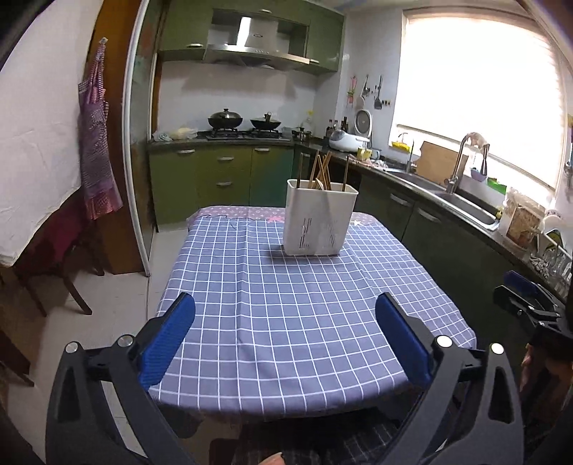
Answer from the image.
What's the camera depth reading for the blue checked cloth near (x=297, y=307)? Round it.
36 centimetres
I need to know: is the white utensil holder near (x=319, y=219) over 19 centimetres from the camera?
Yes
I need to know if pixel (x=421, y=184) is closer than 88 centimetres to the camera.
No
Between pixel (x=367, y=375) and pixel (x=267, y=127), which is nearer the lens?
Pixel (x=367, y=375)
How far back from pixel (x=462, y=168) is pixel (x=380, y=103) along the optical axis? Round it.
54 centimetres
